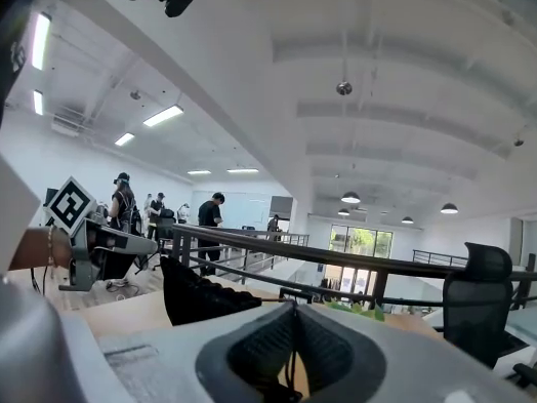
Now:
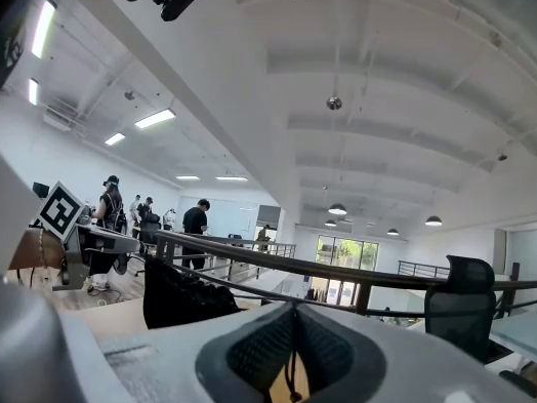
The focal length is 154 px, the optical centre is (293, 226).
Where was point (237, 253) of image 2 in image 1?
[252, 243]
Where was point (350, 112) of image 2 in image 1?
[361, 97]
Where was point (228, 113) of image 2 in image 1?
[236, 104]
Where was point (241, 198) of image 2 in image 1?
[253, 190]
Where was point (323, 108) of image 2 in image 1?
[333, 94]
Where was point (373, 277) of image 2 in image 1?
[390, 264]
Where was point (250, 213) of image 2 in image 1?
[263, 205]
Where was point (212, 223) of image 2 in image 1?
[225, 215]
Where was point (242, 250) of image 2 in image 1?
[257, 241]
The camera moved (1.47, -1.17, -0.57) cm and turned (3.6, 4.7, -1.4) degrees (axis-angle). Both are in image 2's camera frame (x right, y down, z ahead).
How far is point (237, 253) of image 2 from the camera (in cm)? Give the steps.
Same point in image 1: (252, 243)
Lens distortion: small
Corrected for the turn = (252, 243) rotated by (-3.6, -4.7, 1.4) degrees = (237, 252)
Disparity in y = 252 − 253 = -1 px, too small to triangulate
Estimated depth ≈ 91.1 cm
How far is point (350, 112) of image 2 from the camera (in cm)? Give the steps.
Same point in image 1: (361, 97)
Lens distortion: too large to triangulate
Estimated depth ≈ 252.3 cm
